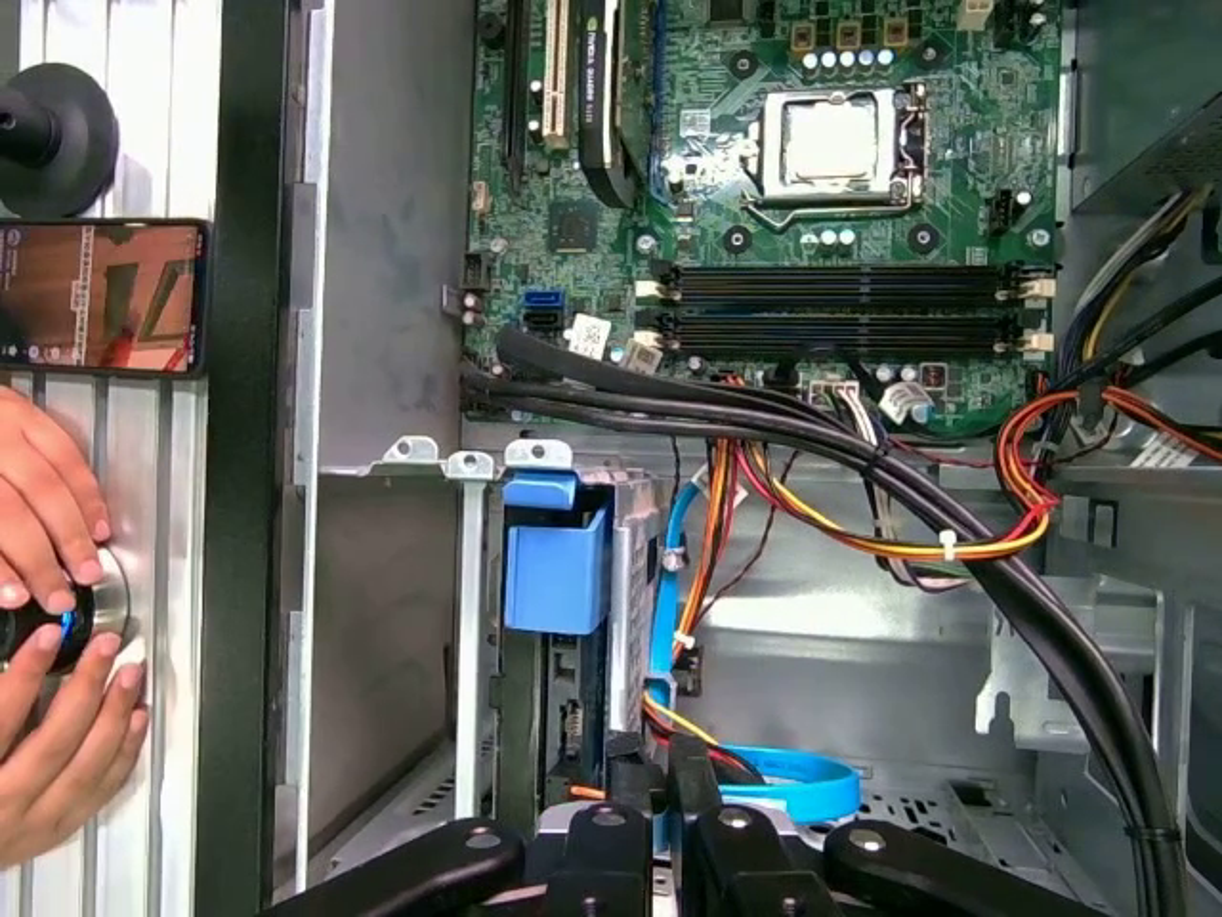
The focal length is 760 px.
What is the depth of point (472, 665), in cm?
19.7
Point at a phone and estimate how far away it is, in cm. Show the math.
Position in the image: (100, 295)
Edges: (104, 220), (104, 373)
Span in pixels = 373 − 220 = 153 px
Real span ≈ 7.9 cm
Depth = focal length × real span / span in pixels = 760 × 7.9 / 153 = 39.2 cm
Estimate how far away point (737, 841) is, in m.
0.102
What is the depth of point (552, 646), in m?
0.194
